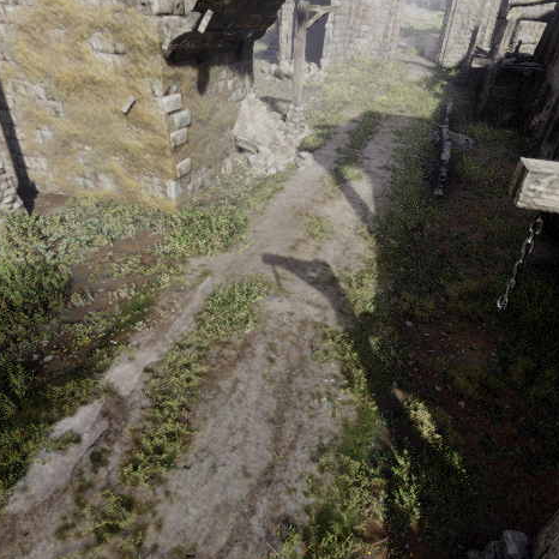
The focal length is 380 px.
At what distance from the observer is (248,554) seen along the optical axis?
4539 millimetres

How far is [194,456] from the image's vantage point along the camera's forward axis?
5.40m

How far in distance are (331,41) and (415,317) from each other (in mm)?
22692

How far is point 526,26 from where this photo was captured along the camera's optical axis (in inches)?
916

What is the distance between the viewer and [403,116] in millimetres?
17493

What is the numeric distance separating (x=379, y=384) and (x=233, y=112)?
10178 millimetres

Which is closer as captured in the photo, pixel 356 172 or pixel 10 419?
pixel 10 419

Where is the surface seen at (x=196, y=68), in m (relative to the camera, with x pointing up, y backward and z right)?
(5.62, -9.82, -2.20)

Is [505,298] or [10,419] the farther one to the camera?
[10,419]

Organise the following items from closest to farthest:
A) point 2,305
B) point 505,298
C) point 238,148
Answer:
1. point 505,298
2. point 2,305
3. point 238,148

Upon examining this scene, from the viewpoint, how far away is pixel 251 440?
556 cm

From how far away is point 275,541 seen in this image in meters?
4.66

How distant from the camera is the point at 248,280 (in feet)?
27.2

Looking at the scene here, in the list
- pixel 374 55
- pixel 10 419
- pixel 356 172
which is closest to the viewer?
pixel 10 419

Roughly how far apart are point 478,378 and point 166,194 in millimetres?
8465

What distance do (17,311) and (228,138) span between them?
8.17 meters

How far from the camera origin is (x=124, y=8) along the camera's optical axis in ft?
26.0

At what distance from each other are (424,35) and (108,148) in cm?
3796

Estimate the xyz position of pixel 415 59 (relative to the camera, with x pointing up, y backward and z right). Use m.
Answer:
(16.76, -27.30, 10.36)

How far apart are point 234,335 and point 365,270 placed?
11.2ft

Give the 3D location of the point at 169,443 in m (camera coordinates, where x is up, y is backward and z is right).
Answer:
(-2.20, -5.55, -1.48)

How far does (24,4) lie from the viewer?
336 inches

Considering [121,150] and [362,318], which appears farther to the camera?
[121,150]
